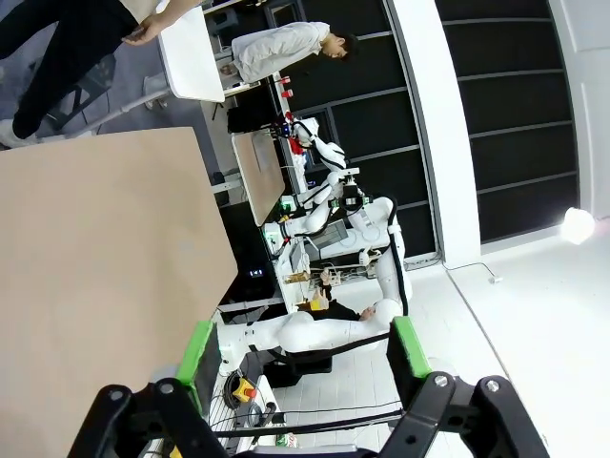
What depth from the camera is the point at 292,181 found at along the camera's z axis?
4087mm

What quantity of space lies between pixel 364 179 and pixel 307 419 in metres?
3.336

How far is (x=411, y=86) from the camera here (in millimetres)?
4328

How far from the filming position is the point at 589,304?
10.324 feet

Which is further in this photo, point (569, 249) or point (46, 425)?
point (569, 249)

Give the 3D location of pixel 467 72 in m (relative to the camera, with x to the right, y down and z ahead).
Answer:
(2.364, -2.368, 4.196)

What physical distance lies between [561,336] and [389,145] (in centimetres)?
341.4

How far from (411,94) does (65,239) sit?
4.788 m

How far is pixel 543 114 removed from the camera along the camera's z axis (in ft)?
13.994

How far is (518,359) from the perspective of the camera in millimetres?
2954

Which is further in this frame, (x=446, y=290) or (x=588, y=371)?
(x=446, y=290)

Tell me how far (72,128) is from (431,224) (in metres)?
4.841

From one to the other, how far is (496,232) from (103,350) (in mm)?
5648

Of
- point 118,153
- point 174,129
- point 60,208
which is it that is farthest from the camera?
point 174,129

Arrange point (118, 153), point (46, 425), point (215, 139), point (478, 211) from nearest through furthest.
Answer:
1. point (46, 425)
2. point (118, 153)
3. point (215, 139)
4. point (478, 211)

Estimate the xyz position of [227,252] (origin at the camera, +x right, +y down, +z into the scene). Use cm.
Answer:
(-28.8, 5.9, 129.0)

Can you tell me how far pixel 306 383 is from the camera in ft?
11.455

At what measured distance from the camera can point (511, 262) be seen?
4.555 m

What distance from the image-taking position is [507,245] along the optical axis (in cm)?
494.5

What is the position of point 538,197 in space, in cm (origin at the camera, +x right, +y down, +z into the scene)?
(387.1, -63.5, 473.4)

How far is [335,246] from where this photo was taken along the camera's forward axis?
3.874 metres

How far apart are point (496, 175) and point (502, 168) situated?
0.157 m

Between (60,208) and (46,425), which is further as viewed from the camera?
(60,208)
